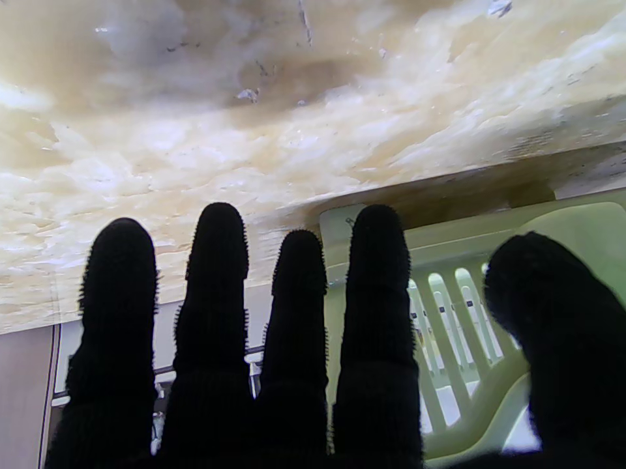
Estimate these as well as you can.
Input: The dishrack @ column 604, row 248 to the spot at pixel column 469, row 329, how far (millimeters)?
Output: around 91 millimeters
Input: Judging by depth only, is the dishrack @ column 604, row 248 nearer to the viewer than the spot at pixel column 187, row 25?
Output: no
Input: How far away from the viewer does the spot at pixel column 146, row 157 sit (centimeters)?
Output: around 17.5 centimeters
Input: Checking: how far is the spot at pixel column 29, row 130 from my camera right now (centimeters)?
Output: around 13.8 centimeters
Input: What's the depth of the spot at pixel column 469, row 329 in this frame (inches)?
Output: around 9.9 inches
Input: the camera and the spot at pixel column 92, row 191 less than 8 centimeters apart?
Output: no
